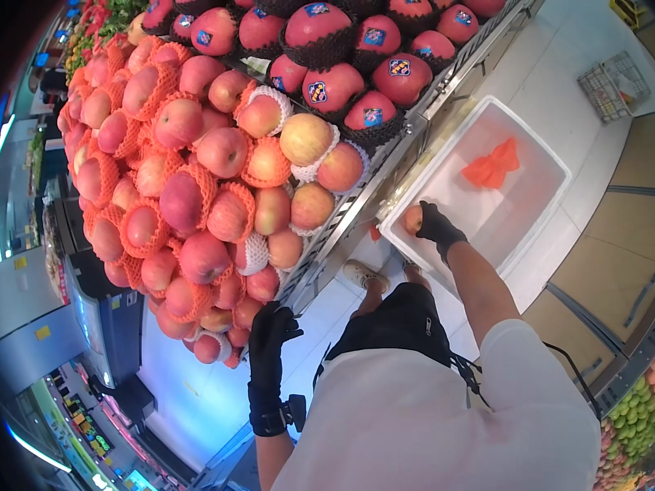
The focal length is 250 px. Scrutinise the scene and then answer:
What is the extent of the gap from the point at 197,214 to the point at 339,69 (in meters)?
0.298

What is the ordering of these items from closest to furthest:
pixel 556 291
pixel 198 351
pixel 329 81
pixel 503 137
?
pixel 329 81, pixel 198 351, pixel 503 137, pixel 556 291

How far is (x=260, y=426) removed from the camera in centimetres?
33.1

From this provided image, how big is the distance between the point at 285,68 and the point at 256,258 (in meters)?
0.334

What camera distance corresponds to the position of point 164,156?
342 mm

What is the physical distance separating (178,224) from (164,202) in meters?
0.041

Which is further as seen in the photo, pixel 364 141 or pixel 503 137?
pixel 503 137

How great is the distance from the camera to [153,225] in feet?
1.157

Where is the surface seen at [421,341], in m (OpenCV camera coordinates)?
(0.160, 0.166, 0.392)

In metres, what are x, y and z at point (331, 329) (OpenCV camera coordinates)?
(0.020, 0.521, 1.509)

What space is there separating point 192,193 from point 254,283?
0.245 m

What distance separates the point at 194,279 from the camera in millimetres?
384

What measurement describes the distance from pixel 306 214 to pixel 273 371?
275mm

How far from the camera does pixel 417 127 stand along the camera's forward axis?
466 millimetres

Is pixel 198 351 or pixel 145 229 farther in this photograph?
pixel 198 351

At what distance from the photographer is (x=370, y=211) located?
0.693m

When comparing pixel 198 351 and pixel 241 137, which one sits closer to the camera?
pixel 241 137

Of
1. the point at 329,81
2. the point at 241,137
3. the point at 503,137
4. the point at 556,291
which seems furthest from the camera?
the point at 556,291

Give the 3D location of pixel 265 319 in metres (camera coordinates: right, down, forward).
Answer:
(-0.110, 0.126, 0.418)

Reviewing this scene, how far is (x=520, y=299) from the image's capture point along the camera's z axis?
3.842ft

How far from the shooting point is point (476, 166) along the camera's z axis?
60.5 cm

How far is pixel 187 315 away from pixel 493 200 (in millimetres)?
850

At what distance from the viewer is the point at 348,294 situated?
4.854ft
